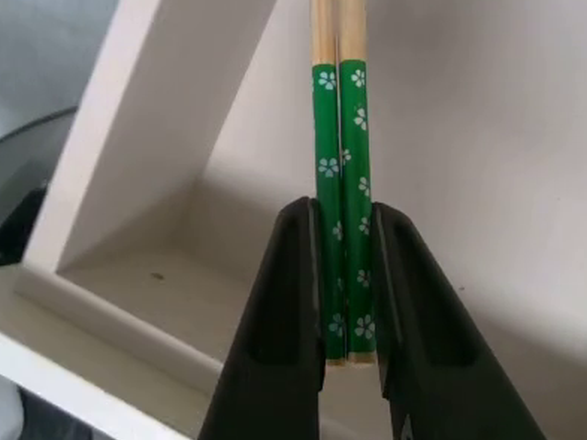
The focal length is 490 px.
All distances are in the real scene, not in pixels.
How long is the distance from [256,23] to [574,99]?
8.40 inches

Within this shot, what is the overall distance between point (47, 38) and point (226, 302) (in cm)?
69.4

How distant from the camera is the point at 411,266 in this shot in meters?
0.112

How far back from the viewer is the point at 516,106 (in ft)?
1.046

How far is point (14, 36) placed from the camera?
0.804 m

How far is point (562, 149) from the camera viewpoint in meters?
0.315

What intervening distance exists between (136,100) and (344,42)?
140 mm

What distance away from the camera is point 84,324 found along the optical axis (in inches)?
8.90

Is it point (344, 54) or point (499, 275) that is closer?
point (344, 54)

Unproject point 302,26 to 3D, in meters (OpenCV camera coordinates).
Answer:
(0.006, -0.134, 0.339)

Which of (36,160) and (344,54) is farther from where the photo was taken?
(36,160)

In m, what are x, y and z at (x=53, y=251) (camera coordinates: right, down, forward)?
(-0.116, 0.015, 0.239)

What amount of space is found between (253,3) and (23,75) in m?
0.655

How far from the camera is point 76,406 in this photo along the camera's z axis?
0.628ft

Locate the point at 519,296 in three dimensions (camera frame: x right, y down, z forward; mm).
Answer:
(155, 52, 330)

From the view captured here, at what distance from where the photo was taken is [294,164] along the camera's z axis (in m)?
0.351

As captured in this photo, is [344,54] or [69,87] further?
[69,87]

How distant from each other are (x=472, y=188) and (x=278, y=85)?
0.153 meters

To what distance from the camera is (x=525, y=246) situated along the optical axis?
0.327 metres

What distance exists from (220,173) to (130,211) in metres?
0.089

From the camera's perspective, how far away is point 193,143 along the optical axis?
1.083 ft

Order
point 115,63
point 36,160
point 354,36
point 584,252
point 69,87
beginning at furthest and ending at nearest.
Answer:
point 69,87 > point 36,160 > point 584,252 > point 115,63 > point 354,36

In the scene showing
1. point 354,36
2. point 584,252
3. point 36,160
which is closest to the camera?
point 354,36
